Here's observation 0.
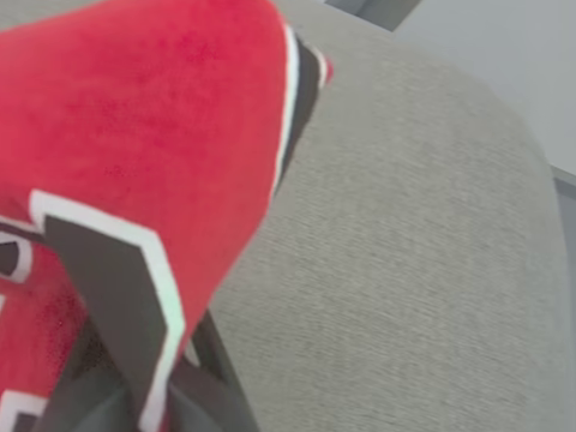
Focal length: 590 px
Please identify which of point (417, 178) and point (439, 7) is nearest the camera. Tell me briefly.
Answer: Point (417, 178) is nearer the lens.
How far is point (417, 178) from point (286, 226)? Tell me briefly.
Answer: Roughly 9.4 centimetres.
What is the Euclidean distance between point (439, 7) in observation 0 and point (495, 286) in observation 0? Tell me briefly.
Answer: I get 40.5 centimetres.
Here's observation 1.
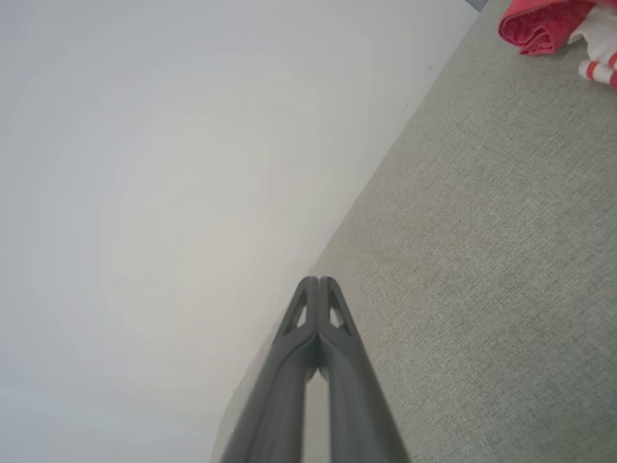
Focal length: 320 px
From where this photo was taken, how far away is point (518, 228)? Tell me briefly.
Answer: Somewhere near 17.8 centimetres.
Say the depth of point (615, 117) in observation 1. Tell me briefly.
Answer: Close to 15.1 centimetres.
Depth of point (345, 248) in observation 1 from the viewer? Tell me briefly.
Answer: About 38.3 centimetres.
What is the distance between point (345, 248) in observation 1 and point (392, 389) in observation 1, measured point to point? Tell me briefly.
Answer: About 18.8 centimetres.
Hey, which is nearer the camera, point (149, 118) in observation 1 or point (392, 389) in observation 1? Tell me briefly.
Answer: That would be point (392, 389) in observation 1.
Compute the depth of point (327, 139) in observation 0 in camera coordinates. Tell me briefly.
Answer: About 31.8 centimetres from the camera.
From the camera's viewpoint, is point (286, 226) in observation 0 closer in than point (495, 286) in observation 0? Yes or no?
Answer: Yes.
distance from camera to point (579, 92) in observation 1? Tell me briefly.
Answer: It's about 17.4 centimetres away.
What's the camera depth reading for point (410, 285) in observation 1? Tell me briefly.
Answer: About 24.0 centimetres.
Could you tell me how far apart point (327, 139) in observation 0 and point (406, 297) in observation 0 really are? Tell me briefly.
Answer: Somewhere around 8.6 centimetres.
